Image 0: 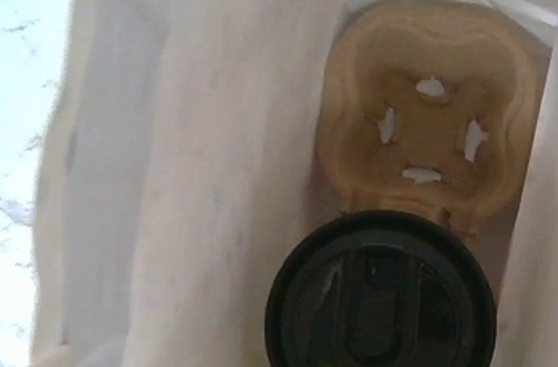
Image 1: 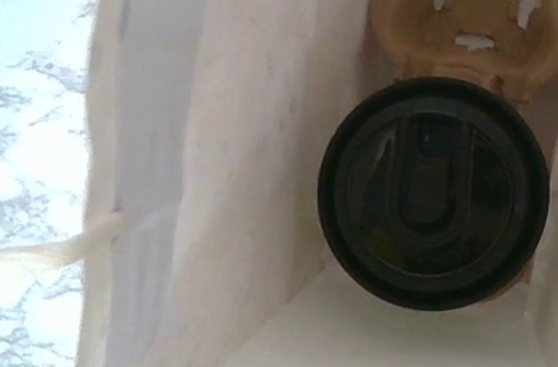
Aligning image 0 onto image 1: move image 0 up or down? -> Up
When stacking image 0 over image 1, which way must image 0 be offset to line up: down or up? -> Up
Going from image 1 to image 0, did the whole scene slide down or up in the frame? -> Down
